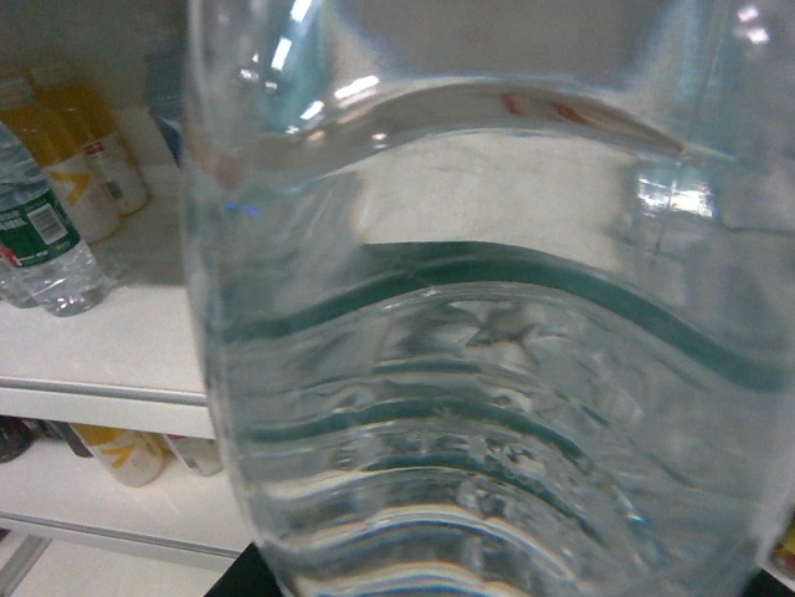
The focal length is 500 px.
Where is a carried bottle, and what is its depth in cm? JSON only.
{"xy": [34, 123], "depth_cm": 51.2}
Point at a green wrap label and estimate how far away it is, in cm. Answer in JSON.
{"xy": [37, 230], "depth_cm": 43.6}
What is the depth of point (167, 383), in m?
0.39
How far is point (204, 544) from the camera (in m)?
0.60
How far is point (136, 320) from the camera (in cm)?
46.8
